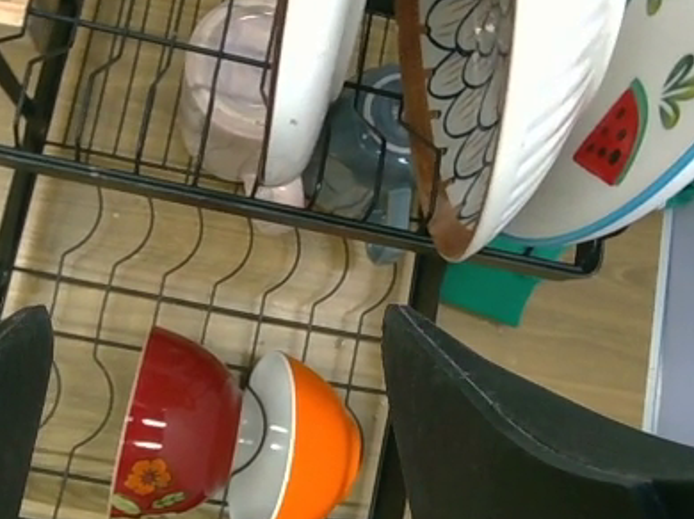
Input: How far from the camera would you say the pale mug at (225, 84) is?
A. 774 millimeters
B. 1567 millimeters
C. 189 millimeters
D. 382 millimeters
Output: D
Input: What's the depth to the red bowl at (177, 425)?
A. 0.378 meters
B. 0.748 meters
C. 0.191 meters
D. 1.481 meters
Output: A
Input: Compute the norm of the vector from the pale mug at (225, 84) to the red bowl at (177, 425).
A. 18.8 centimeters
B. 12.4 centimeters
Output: A
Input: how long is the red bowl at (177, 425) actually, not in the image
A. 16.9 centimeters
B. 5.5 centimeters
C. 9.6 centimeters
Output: C
